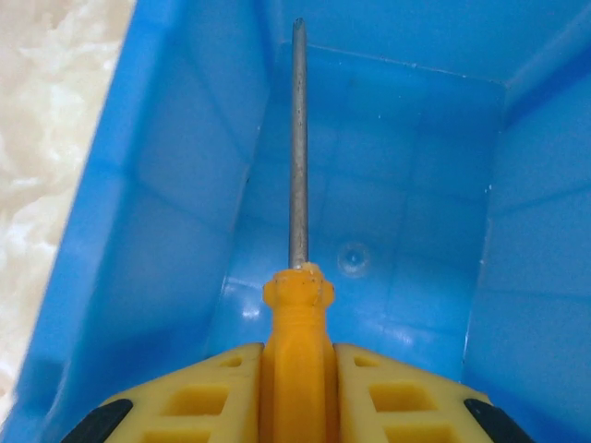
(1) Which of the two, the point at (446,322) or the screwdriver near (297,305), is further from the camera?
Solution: The point at (446,322)
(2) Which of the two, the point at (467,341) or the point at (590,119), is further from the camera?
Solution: The point at (467,341)
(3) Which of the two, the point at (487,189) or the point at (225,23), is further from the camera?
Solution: The point at (487,189)
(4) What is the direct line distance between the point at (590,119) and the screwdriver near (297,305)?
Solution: 12.9 cm
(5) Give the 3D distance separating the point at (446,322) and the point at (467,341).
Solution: 1.3 cm
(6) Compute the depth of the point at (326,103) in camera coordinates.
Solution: 19.6 cm
